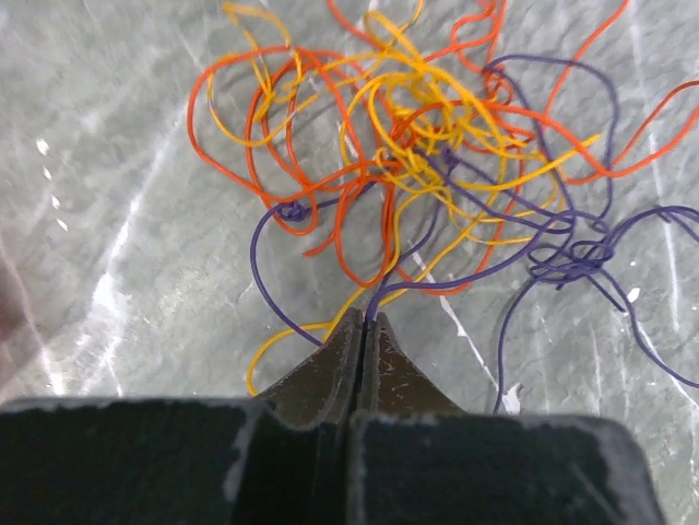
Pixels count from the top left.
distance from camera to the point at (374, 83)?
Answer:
Roughly 199 millimeters
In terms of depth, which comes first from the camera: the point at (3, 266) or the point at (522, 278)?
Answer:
The point at (3, 266)
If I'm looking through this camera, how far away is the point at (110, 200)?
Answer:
Roughly 187 millimeters
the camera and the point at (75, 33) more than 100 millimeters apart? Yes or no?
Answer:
Yes
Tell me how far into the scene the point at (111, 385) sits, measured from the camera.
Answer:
Roughly 187 millimeters
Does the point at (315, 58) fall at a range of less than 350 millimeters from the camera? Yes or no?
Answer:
Yes
